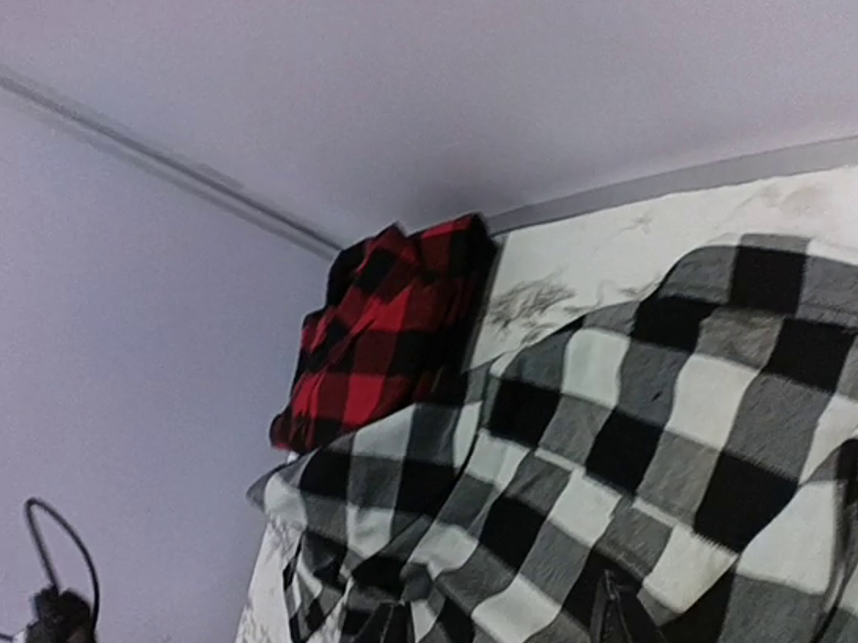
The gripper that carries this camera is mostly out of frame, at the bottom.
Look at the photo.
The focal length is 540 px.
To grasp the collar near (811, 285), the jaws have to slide right.
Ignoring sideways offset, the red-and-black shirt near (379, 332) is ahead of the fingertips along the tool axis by thirty-two centimetres.
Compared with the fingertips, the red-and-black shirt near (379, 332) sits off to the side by eight centimetres to the left.
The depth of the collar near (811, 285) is twenty-one centimetres.
